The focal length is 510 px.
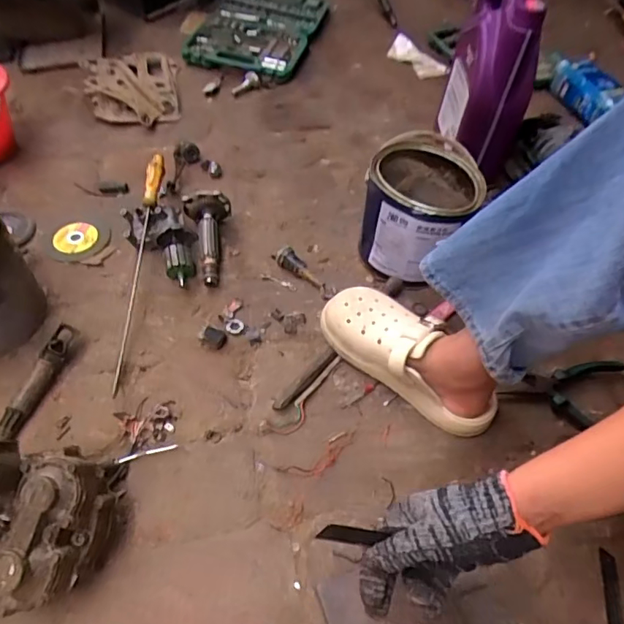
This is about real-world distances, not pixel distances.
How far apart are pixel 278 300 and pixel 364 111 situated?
493 mm

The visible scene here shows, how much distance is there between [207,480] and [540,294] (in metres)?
0.414

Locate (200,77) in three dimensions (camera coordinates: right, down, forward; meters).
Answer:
(-0.218, -0.459, 1.001)

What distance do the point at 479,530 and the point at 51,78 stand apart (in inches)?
40.29

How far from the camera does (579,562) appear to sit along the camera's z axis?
0.575 meters

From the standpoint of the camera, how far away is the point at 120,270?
0.748 m

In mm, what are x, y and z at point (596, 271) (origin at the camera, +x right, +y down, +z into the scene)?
(220, -31, 396)

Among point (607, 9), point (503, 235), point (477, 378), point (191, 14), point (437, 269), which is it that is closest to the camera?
point (503, 235)

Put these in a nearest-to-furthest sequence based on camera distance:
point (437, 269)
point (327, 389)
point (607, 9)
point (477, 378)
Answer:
point (437, 269), point (477, 378), point (327, 389), point (607, 9)

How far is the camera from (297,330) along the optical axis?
2.340 ft

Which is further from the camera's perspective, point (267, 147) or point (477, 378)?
point (267, 147)

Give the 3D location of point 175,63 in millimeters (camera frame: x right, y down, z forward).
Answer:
(-272, -497, 1024)

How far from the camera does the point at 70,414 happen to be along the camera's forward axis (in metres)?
0.625

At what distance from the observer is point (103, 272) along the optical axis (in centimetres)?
74.6

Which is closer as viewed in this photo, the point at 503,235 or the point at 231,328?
the point at 503,235

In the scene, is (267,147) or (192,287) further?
(267,147)

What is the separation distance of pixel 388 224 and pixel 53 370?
47.3 cm

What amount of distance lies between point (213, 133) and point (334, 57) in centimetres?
38.5

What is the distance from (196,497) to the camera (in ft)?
1.929

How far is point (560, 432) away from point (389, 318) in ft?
0.869

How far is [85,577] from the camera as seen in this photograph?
20.54 inches

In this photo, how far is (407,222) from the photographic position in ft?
2.259

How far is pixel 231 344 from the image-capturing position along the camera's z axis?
2.284 feet
